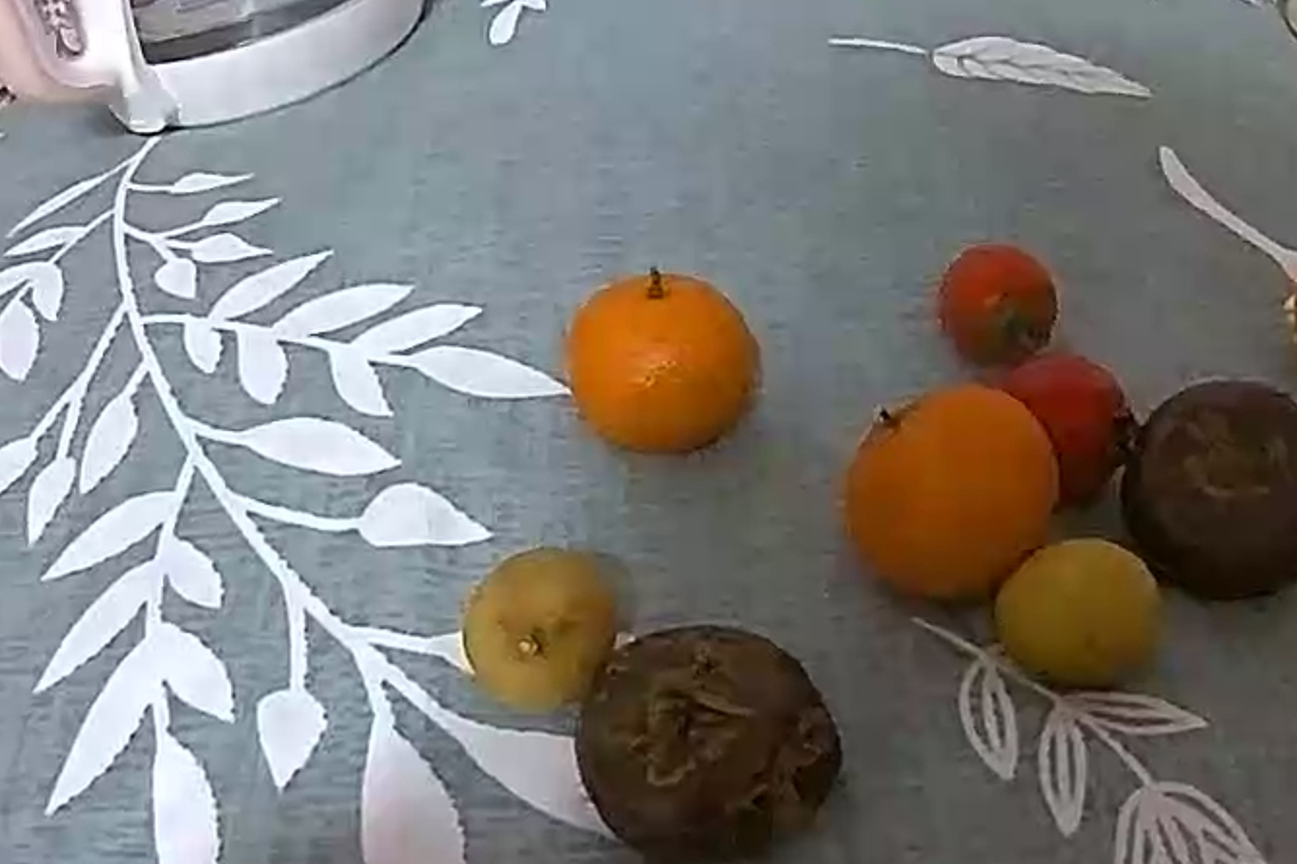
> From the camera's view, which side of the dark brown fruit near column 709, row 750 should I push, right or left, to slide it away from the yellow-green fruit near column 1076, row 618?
Right.
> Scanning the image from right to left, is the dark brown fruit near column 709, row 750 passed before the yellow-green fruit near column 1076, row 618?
No.
